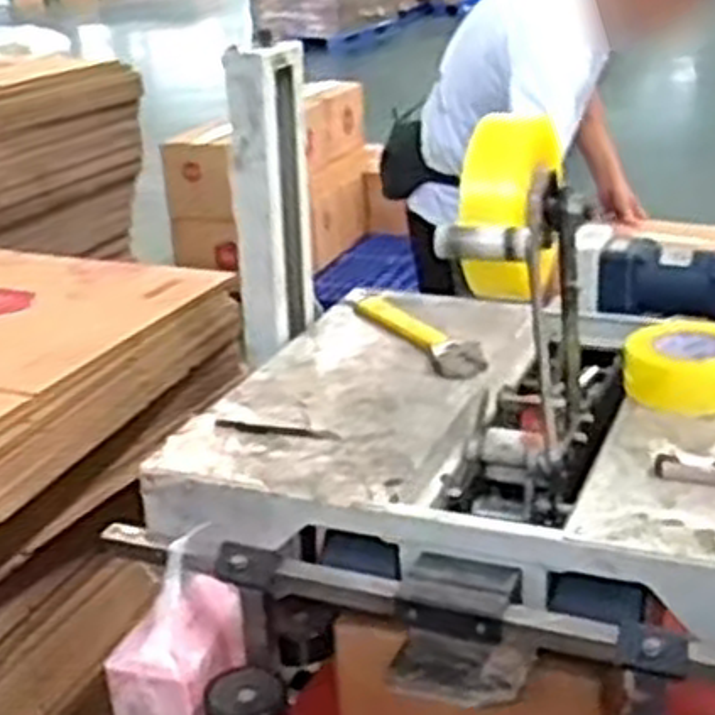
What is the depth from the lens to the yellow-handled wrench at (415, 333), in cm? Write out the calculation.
Edge pixels: (350, 304), (485, 370)
True size parallel to the image plane: about 18.1 cm
Size in the image = sqrt((485 - 350)^2 + (370 - 304)^2) = 150 px
Focal length: about 1140 px
Distance from the camera = focal length * true size / size in the image = 1140 * 18.1 / 150 = 137.6 cm
